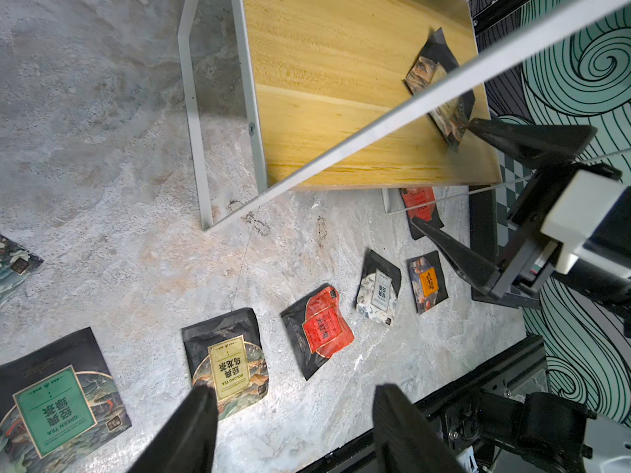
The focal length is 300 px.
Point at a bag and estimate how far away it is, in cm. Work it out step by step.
Position in the image: (226, 359)
Endpoints: (190, 372), (264, 357)
Size in the image = √((264 − 190)² + (372 − 357)²) = 76 px
Physical size ≈ 7.6 cm
Depth = focal length × physical size ÷ size in the image = 300 × 7.6 ÷ 76 = 30.0 cm
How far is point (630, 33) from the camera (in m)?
0.552
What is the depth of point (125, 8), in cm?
29.6
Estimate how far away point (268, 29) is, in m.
0.185
